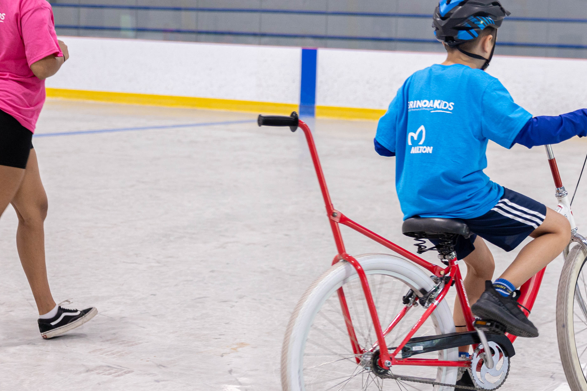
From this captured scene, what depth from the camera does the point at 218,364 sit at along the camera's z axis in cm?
397

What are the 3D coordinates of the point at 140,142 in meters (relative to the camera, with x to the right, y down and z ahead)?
(-1.61, -0.56, 11.32)

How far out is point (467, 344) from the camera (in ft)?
9.93

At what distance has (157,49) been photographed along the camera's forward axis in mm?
17040

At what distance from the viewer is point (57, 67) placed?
13.4ft

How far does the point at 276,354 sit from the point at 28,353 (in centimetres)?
93

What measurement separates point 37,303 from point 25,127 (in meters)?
0.69

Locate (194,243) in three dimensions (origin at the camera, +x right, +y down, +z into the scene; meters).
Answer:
(-0.57, 0.28, 6.16)

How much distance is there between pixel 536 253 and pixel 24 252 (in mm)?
2130

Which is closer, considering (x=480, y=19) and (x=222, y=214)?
(x=480, y=19)

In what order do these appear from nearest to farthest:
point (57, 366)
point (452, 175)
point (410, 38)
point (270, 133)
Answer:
1. point (452, 175)
2. point (57, 366)
3. point (270, 133)
4. point (410, 38)

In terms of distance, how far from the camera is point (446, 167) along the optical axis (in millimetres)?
2926

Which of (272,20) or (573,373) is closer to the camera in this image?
(573,373)

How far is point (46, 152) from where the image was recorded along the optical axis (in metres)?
10.3

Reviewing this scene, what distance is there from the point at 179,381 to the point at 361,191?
15.2 feet

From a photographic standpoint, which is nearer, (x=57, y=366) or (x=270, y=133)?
(x=57, y=366)

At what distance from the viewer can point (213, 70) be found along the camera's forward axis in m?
16.5

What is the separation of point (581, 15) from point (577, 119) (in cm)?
1253

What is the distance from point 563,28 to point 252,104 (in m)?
4.80

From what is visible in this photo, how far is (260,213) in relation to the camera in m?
7.21

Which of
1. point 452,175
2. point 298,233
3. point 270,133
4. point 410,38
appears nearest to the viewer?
point 452,175

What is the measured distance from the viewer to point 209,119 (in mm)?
14582

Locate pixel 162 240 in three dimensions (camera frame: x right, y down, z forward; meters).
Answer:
(-0.76, 0.26, 6.24)
